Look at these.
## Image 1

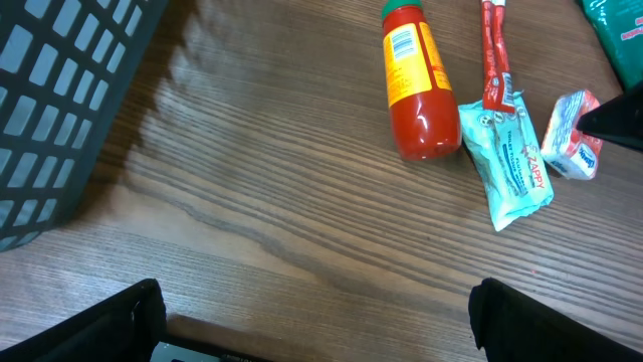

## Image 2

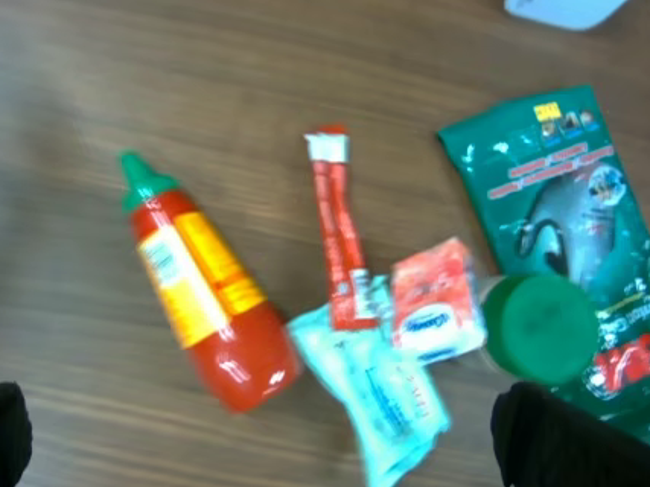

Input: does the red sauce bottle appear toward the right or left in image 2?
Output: left
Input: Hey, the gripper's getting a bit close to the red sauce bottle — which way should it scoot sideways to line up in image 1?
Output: right
